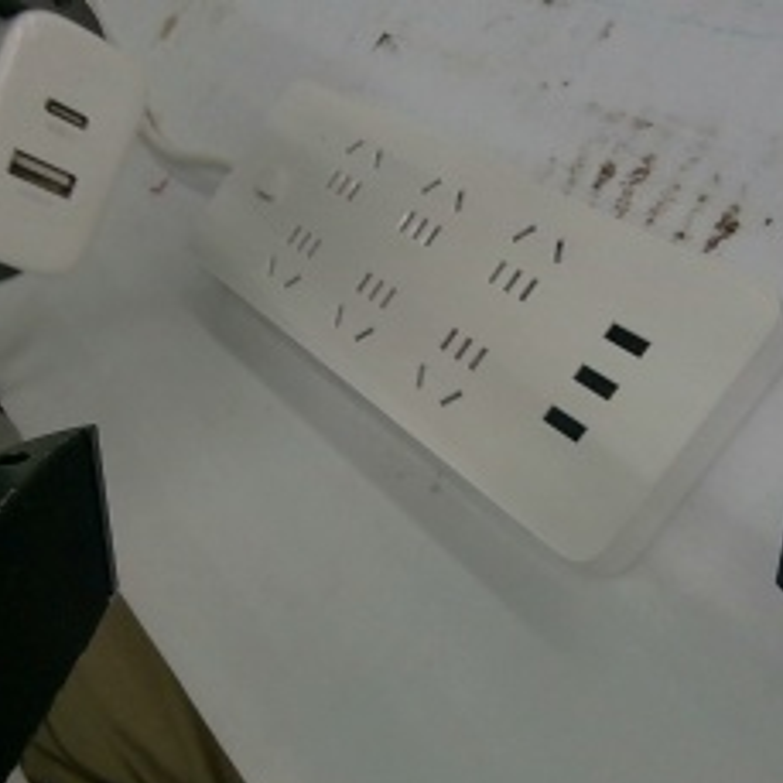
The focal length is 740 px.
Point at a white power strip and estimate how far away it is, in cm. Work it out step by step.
Position in the image: (565, 350)
Edges: (394, 416), (560, 195)
Apparent size = √((560 - 394)² + (416 - 195)²) = 276 px
Real size ≈ 8.4 cm
Depth = focal length · real size / apparent size = 740 · 8.4 / 276 = 22.5 cm
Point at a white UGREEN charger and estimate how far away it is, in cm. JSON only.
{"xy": [46, 107], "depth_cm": 14.5}
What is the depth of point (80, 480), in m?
0.091
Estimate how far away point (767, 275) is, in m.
0.214
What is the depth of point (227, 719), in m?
0.266
